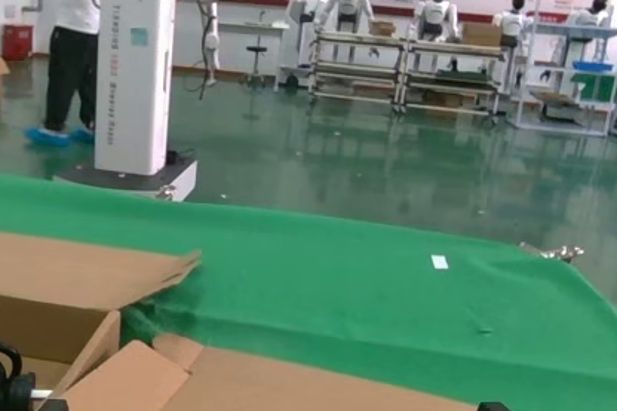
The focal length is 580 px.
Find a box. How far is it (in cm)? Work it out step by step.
Location: (478, 33)
Edge pixels: (464, 32), (500, 37)
Size in pixels = sqrt((500 - 464)^2 + (37 - 32)^2) = 36 px
Actual size: about 34.2 cm
Distance from the camera = focal length * actual size / size in pixels = 580 * 34.2 / 36 = 551.0 cm
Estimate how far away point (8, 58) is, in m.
6.674
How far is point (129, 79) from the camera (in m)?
2.540
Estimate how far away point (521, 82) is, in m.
5.562
